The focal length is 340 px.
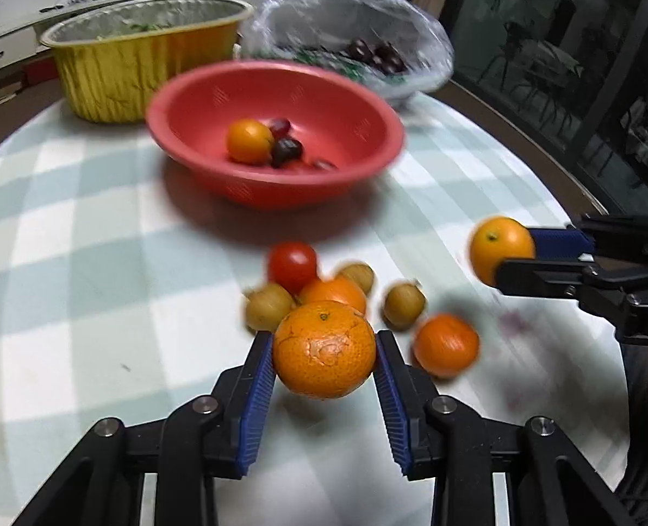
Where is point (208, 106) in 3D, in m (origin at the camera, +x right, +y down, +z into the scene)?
(-0.106, -0.144, 0.273)

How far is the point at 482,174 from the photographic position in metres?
0.35

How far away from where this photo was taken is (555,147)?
5.532 ft

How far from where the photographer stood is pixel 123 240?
0.655 feet

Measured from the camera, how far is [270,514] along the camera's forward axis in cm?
12.4

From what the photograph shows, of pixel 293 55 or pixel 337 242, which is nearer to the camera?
pixel 337 242

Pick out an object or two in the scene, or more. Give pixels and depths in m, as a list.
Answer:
- red bowl (203,98): 0.265 m
- gold foil tub (144,65): 0.234 m

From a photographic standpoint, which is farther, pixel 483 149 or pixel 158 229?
pixel 483 149

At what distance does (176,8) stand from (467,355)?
0.53 meters

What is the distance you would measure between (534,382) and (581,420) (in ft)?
0.20

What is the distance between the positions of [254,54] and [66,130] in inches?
8.79

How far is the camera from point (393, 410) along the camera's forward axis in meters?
0.08

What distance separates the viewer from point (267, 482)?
13.4 cm

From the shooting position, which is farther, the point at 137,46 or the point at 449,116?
the point at 449,116

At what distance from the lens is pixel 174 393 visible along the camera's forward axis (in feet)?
0.49

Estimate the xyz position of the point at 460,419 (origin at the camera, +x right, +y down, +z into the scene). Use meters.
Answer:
(0.032, 0.037, 0.069)

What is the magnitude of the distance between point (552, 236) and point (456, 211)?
12.9 cm

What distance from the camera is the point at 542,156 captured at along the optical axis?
1677mm
